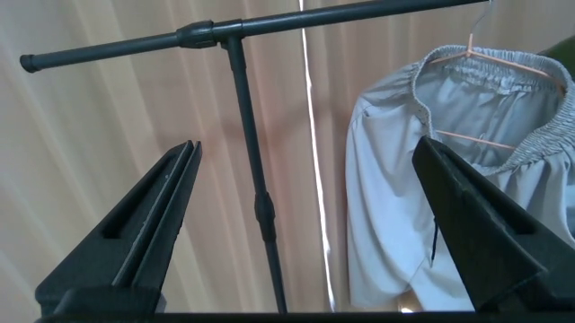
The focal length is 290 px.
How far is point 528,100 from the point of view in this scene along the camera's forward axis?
0.335 m

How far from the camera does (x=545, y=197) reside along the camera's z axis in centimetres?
32.0

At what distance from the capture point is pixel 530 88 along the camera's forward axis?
328 mm
